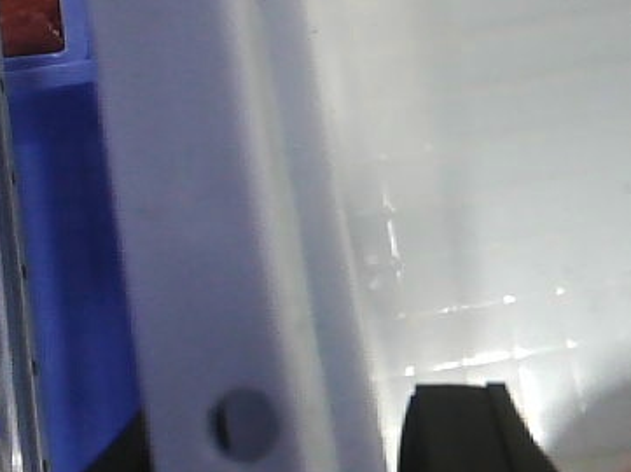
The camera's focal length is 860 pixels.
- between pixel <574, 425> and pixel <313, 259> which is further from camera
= pixel <574, 425>
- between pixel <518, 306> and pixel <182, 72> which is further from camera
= pixel <518, 306>
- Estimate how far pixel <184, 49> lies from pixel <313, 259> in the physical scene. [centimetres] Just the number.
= 2.4
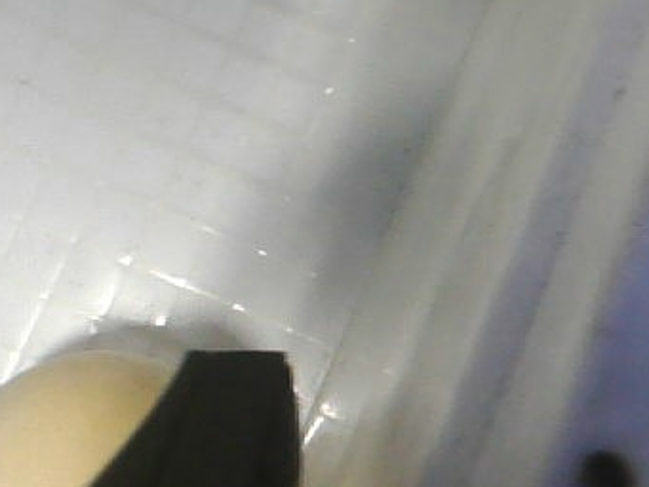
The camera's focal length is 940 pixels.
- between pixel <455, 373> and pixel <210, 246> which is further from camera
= pixel <210, 246>
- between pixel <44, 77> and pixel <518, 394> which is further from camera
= pixel <44, 77>
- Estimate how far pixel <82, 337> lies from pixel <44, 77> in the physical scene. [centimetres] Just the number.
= 8.3
